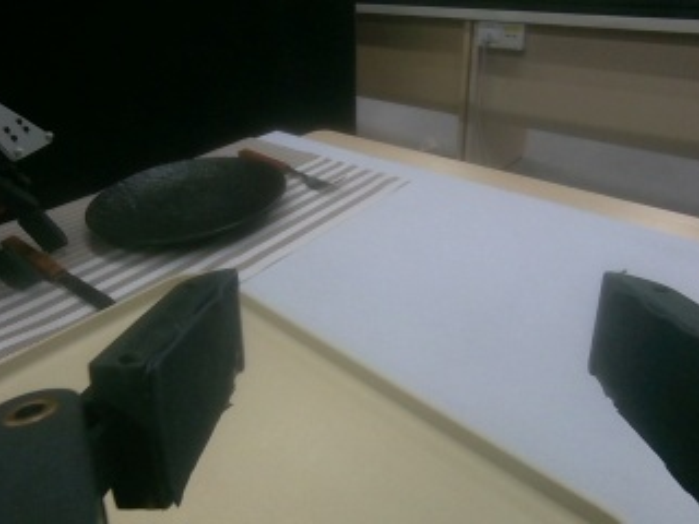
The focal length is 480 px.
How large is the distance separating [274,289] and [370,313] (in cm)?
9.0

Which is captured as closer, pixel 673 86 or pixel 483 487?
pixel 483 487

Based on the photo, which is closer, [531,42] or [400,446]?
[400,446]

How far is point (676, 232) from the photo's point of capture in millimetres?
469

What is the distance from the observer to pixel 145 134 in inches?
28.82

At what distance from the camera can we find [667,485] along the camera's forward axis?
0.787 ft

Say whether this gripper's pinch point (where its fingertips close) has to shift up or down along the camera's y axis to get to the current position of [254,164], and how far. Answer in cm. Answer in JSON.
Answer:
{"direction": "up", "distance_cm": 12.7}

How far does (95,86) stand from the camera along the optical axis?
0.662 metres

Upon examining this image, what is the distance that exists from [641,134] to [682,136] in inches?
3.41

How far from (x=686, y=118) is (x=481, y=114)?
0.499m

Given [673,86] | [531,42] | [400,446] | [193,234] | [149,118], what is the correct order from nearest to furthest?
[400,446]
[193,234]
[149,118]
[673,86]
[531,42]

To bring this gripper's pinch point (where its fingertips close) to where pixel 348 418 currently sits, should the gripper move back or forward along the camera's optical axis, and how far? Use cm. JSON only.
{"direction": "forward", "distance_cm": 17.6}

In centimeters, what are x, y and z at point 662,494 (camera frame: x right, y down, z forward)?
(16.3, 12.1, 23.7)

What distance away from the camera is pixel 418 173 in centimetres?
59.8

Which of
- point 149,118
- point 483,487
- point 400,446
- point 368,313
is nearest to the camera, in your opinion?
point 483,487

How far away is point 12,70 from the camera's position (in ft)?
1.949

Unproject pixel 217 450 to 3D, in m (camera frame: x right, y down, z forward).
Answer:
(-0.075, 0.108, 0.275)

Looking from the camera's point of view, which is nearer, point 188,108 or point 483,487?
point 483,487

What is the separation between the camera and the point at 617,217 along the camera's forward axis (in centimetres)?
50.2

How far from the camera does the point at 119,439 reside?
0.066 metres

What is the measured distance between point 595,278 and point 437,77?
3.623 ft

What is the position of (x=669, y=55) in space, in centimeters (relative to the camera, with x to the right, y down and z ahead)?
(71.0, -45.8, 101.0)

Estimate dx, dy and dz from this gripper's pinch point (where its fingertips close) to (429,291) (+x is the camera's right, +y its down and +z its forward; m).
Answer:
(0.053, 0.018, 0.285)

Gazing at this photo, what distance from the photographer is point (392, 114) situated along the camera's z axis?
1.507 metres

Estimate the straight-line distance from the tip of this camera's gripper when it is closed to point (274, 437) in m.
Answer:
0.202

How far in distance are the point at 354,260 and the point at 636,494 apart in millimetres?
278

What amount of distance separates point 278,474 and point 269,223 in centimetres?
29.7
